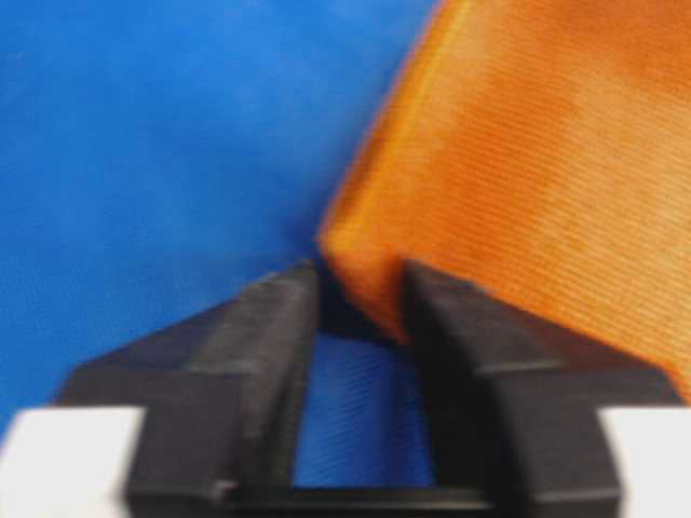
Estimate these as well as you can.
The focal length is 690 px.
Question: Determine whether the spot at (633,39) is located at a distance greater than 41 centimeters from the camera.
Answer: No.

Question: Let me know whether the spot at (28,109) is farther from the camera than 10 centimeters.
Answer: Yes.

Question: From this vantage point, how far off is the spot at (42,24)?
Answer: 18.4 centimeters.

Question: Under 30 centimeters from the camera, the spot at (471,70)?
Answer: Yes.

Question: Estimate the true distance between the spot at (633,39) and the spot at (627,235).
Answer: 5.3 centimeters.

